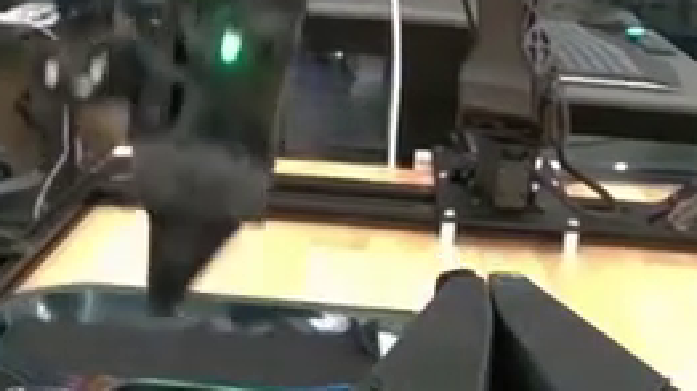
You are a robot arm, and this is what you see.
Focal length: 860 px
farther from lens, point column 272, row 107 or point column 317, row 323: point column 317, row 323
point column 224, row 179 z distance from camera: 378 mm
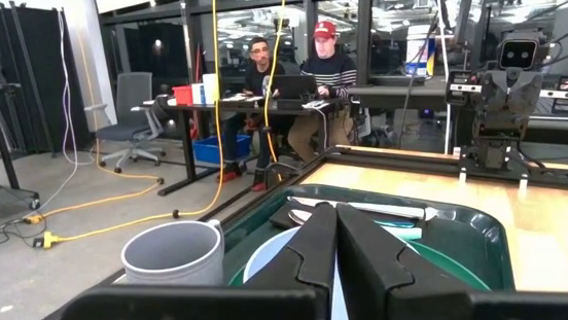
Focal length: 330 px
farther from lens, point column 46, row 95 or point column 12, row 220: point column 46, row 95
point column 297, row 71 z distance from camera: 2672 mm
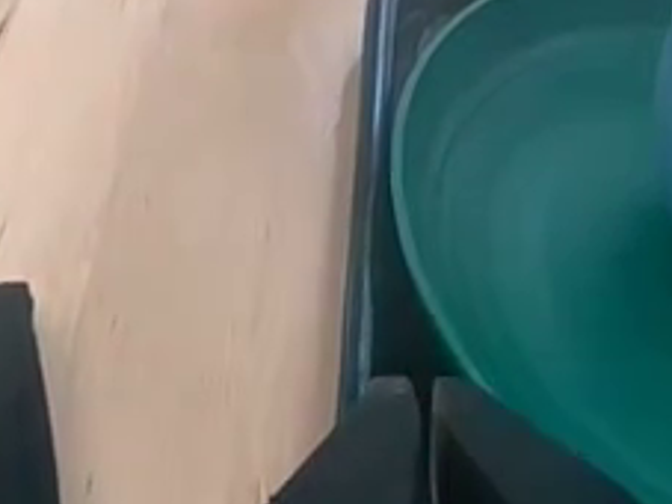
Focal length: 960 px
farther from lens, point column 344, row 372 or point column 389, row 155: point column 389, row 155
point column 108, row 48 z distance from camera: 326 mm
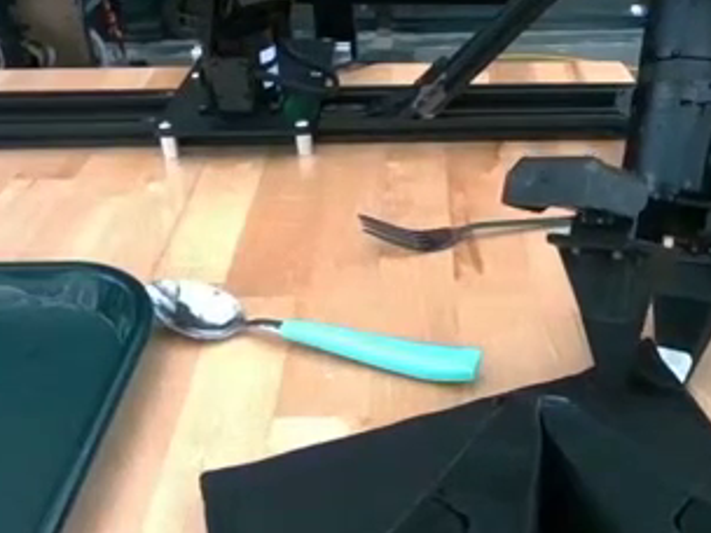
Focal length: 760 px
farther from lens, point column 129, row 398 or point column 504, row 461: point column 129, row 398
point column 295, row 396 z distance from camera: 392 mm
